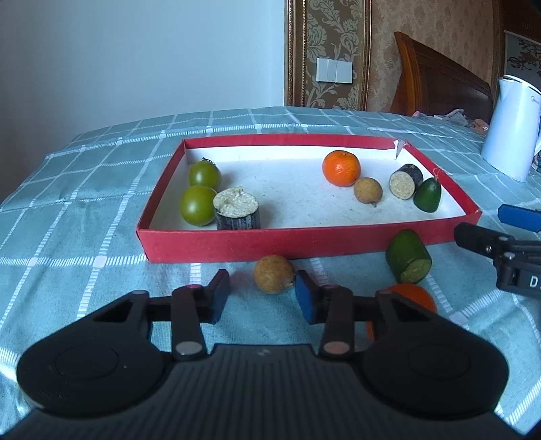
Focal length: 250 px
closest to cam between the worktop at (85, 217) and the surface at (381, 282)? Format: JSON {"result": "surface at (381, 282)"}
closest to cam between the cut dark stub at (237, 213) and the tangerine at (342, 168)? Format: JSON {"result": "cut dark stub"}
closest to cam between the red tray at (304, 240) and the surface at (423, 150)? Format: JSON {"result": "red tray at (304, 240)"}
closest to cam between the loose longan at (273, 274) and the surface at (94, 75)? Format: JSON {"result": "loose longan at (273, 274)"}
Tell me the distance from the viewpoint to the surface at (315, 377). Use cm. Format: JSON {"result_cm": 4.9}
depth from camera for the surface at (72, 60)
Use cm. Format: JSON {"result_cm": 49.1}
